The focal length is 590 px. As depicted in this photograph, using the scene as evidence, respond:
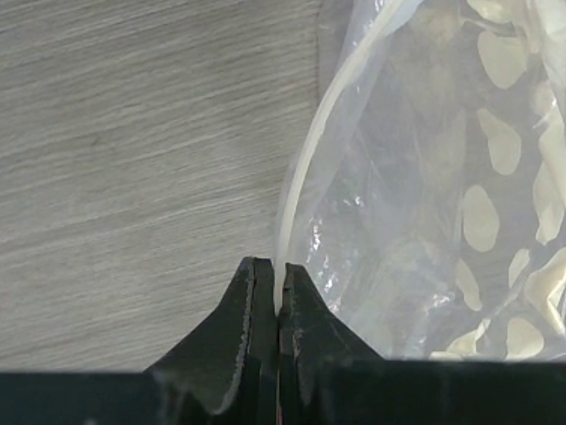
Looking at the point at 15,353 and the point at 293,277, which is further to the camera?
the point at 15,353

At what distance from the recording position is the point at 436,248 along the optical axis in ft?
1.083

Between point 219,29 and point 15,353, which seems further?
point 15,353

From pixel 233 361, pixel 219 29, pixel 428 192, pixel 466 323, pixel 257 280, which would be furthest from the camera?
pixel 466 323

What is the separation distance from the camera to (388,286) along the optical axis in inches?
13.25

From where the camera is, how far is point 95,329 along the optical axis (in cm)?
34.9

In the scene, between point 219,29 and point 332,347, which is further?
point 219,29

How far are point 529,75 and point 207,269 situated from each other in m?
0.202

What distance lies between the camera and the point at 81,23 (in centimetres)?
28.2

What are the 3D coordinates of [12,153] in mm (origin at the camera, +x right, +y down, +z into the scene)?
(-140, -30, 305)

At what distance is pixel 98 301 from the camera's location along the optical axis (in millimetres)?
342

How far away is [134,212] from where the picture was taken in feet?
1.057

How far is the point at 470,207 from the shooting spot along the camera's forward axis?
1.060ft

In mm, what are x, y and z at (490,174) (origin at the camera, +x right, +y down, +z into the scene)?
(112, -20, 317)

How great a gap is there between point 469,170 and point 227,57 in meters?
0.141

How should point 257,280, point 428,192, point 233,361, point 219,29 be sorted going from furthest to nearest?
point 428,192, point 219,29, point 257,280, point 233,361

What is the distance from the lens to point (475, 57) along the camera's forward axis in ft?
0.967

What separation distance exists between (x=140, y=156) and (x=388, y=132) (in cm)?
13.0

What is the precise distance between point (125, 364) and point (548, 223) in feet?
0.856

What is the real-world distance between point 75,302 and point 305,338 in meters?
0.279

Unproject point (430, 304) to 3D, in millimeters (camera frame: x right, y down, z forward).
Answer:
(85, 53, 341)

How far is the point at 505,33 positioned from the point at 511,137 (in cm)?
5.4

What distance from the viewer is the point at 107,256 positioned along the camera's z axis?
1.087 feet
